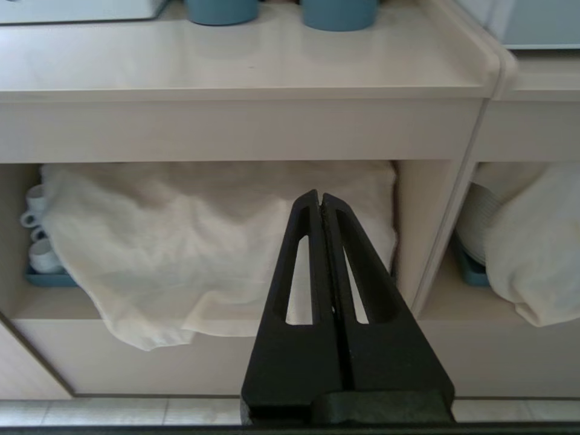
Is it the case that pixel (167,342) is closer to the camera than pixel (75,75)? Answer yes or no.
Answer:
no
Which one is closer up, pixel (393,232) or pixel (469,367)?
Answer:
pixel (393,232)
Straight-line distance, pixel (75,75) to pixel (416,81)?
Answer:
42 centimetres
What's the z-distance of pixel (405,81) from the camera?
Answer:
46 centimetres
